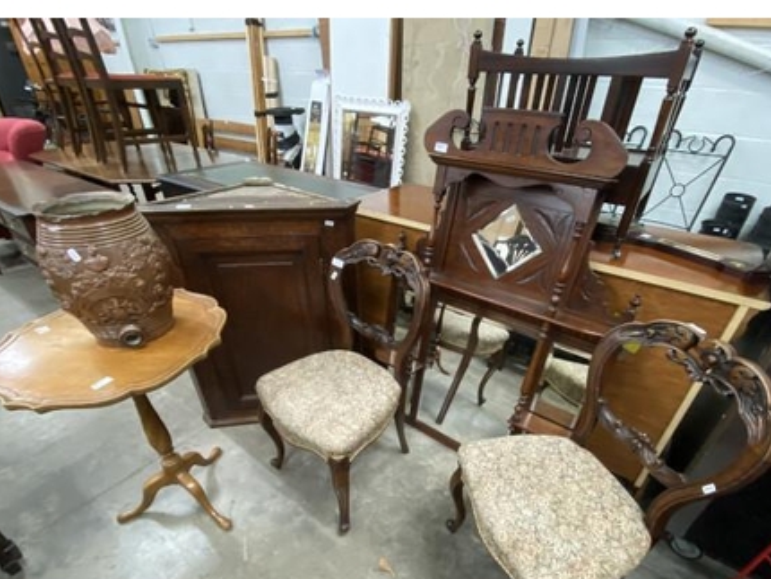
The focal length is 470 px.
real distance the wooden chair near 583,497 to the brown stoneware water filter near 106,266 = 118.5 centimeters
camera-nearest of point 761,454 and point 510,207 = Point 761,454
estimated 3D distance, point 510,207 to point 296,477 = 112.5 centimeters
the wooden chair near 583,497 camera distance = 110.9 centimeters
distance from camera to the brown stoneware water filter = 97.6 centimeters
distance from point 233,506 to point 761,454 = 142.4 centimeters
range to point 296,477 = 162.8 centimeters
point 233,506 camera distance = 153.0 centimeters
